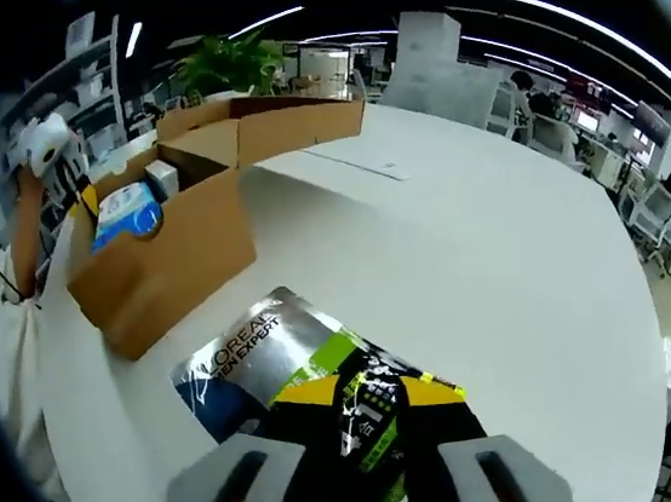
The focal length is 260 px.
(1) From the surface at (477,206), how far is the surface at (184,361), in mm? Roughly is fine.
Solution: 361
(2) Tell me the depth offset from the surface at (332,275) to the surface at (332,172). Use mm. Roughly is fine.
Solution: 159
(3) How do the surface at (477,206) and the surface at (386,165) compare, which is closer to the camera?
Solution: surface at (477,206)
(4) What is the depth value of the surface at (355,334), in mm? Roughly is fine.
Solution: 165
(5) How far is the surface at (394,359) from me, looking through this camera, in mm? Roughly is fine.
Solution: 147
(6) What's the camera's distance to the surface at (184,361), in mm? Roughly is fine.
Solution: 150
